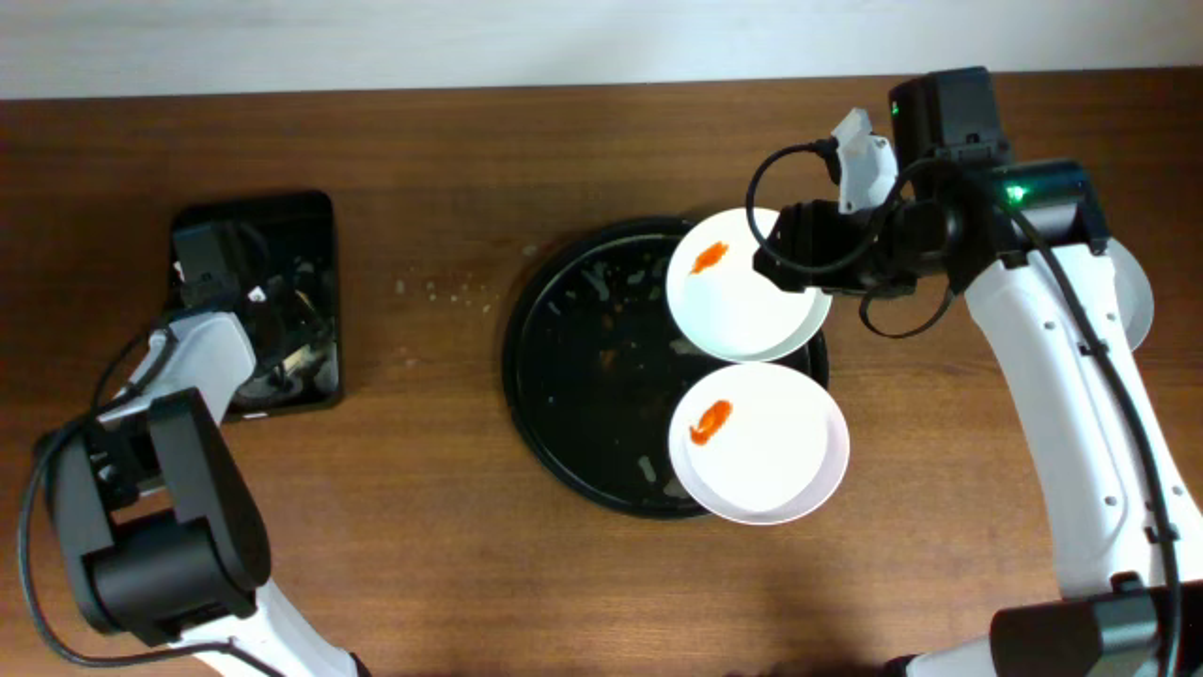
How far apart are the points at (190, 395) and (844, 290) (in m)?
0.452
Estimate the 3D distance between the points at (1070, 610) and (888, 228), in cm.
27.4
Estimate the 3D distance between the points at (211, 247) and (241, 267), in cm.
3.5
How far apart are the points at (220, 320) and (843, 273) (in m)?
0.471
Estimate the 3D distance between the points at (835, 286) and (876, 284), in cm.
4.1
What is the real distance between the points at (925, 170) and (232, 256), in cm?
58.0
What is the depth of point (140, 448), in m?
0.517
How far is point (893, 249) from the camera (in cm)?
60.1
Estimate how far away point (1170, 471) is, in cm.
42.4
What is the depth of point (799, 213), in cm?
64.9
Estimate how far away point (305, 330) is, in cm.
87.4
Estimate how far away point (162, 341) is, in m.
0.638
